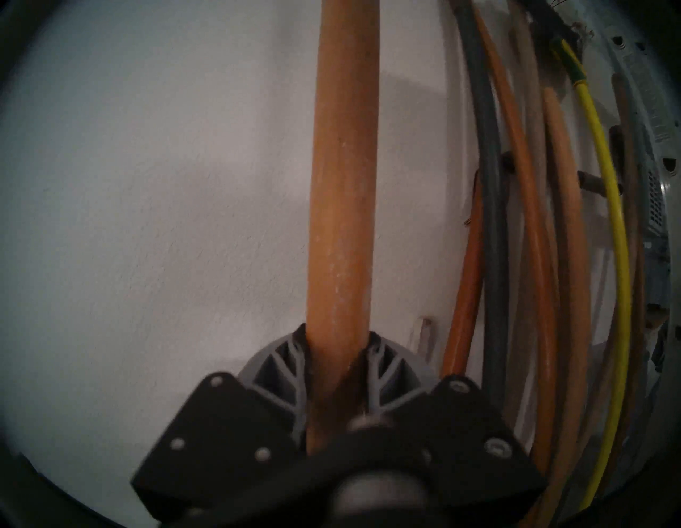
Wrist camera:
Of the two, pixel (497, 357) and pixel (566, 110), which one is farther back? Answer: pixel (566, 110)
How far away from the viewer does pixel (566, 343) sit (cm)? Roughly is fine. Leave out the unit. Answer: 31
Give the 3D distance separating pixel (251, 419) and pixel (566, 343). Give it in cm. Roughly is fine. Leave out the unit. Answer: 43
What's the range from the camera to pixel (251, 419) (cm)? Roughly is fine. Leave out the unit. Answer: 6
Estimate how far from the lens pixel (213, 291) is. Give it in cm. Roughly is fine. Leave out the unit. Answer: 30
